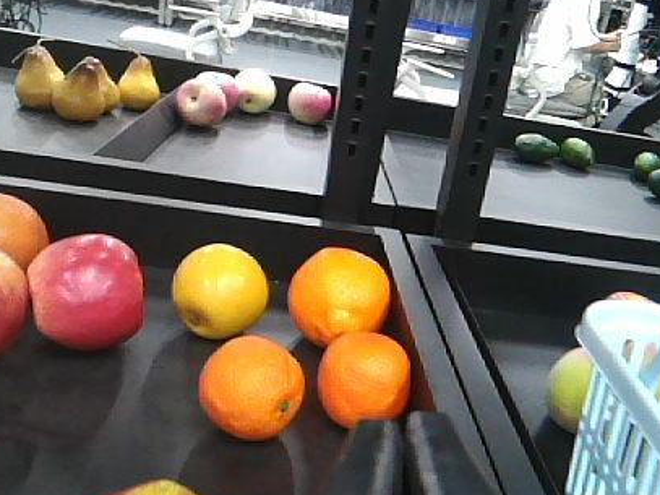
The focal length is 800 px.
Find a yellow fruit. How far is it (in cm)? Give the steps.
Location: (219, 286)
Endpoints: (185, 257), (252, 323)
Size in pixels = sqrt((252 - 185)**2 + (323 - 257)**2) = 94 px
Actual size ~ 8.2 cm
Distance = focal length * actual size / size in pixels = 800 * 8.2 / 94 = 69.8 cm
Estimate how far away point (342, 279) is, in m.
0.715
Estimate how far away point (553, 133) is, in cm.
169.0
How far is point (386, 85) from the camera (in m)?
0.855
